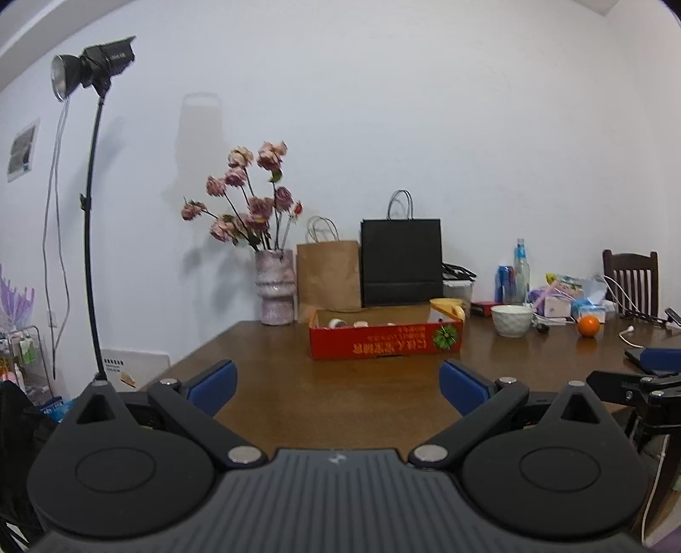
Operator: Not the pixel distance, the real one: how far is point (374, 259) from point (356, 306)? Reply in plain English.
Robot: Close to 162 mm.
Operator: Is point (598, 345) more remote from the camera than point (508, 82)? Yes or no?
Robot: No.
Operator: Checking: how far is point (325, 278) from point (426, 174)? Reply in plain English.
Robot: My estimate is 519 mm.
